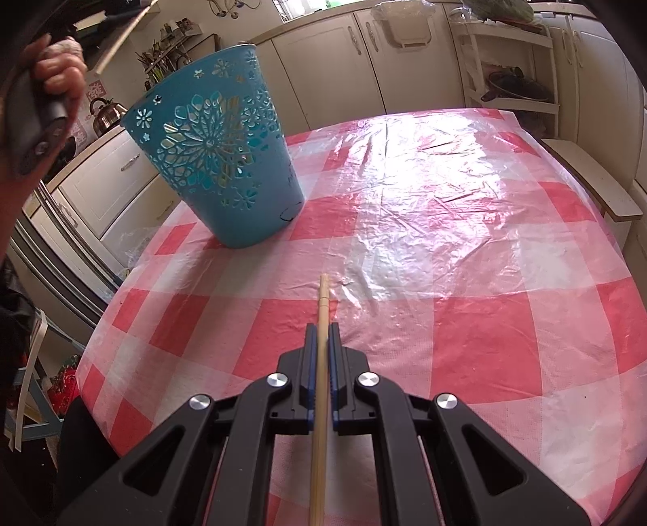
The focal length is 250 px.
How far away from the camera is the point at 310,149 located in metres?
0.327

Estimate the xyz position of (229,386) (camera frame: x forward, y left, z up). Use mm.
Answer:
(130, 56, -68)

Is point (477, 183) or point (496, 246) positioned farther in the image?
point (477, 183)

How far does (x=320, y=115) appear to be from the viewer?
1.000 metres

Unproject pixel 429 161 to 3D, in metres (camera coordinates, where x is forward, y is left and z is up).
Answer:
(0.214, -0.105, 0.109)

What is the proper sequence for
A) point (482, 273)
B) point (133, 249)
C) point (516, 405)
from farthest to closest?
1. point (133, 249)
2. point (482, 273)
3. point (516, 405)

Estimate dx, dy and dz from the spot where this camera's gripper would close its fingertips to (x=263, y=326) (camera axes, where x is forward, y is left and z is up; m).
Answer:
(0.023, 0.039, 0.001)

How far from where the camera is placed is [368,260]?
160mm

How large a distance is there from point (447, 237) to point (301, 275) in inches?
4.04

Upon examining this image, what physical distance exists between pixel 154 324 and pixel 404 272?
220 millimetres

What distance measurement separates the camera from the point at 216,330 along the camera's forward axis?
164 mm

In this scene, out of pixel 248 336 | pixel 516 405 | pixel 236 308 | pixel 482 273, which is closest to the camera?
pixel 516 405

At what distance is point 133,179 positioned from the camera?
2.964 feet

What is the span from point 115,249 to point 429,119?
1.226 meters

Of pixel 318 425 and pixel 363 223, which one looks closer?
pixel 318 425

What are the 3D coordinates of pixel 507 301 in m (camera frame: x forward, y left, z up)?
(0.104, -0.097, -0.016)

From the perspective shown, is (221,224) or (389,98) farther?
(389,98)

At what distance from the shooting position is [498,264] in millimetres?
120

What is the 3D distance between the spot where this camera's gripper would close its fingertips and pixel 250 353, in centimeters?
4.9

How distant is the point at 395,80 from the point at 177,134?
3.448ft

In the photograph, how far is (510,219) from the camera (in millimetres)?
136

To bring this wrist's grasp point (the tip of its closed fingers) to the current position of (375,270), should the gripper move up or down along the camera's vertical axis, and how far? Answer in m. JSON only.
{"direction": "up", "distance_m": 0.037}

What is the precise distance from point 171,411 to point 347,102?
3.885 feet

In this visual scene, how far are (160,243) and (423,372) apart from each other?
0.353 meters

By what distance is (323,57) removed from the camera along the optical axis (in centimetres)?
76.2

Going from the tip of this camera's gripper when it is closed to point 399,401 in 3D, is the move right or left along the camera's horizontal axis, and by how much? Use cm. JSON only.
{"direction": "right", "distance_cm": 2.2}

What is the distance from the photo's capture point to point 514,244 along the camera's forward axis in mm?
123
